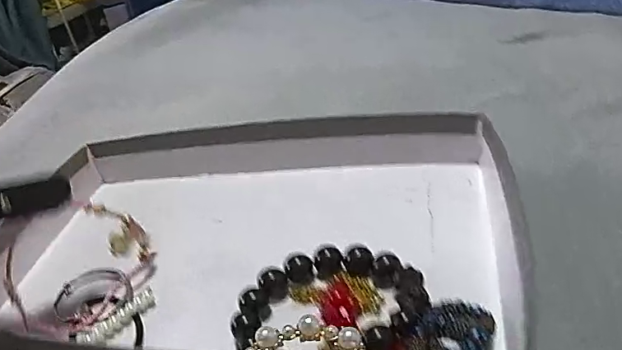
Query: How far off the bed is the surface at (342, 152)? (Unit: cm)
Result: 1.5
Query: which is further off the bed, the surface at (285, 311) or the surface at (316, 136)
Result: surface at (316, 136)
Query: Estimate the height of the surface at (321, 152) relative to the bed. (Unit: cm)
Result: 1.6
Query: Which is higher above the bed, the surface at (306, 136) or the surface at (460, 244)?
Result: surface at (306, 136)
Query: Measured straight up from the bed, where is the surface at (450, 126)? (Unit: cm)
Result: 3.1
